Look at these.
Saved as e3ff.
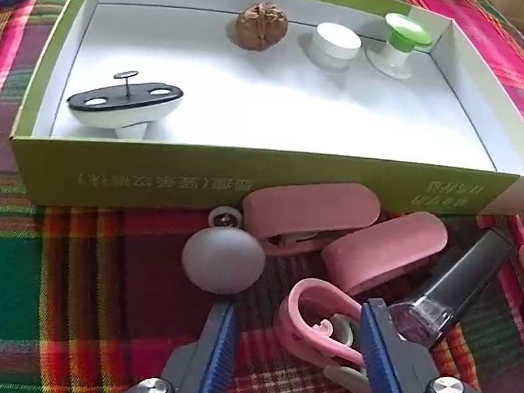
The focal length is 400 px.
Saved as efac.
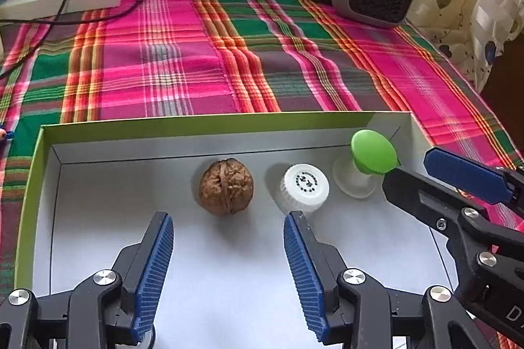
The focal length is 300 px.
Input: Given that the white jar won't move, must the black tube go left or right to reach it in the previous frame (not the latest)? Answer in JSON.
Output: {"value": "left"}
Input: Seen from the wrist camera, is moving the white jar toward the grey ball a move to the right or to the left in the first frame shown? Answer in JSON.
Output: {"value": "left"}
